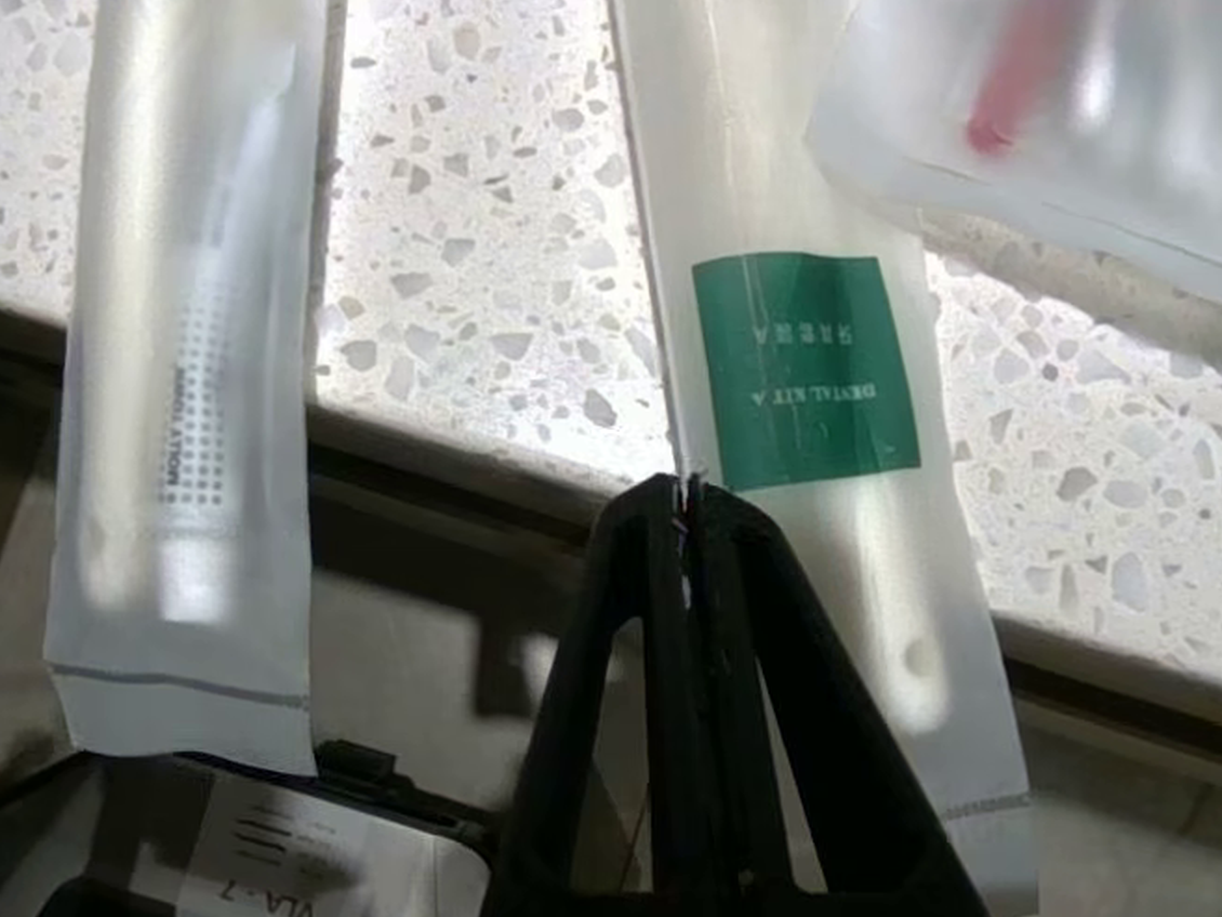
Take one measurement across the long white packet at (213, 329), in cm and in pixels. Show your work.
Real size ≈ 3.0 cm
Opposite edges: (71, 327), (304, 331)
Apparent size = √((304 − 71)² + (331 − 327)²) = 233 px
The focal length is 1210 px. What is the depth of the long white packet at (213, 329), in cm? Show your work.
Depth = focal length × real size ÷ apparent size = 1210 × 3.0 ÷ 233 = 15.6 cm
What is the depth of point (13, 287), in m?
0.16
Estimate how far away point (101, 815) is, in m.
0.76
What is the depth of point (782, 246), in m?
0.15
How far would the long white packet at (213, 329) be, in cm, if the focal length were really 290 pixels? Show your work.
Depth = focal length × real size ÷ apparent size = 290 × 3.0 ÷ 233 = 3.7 cm
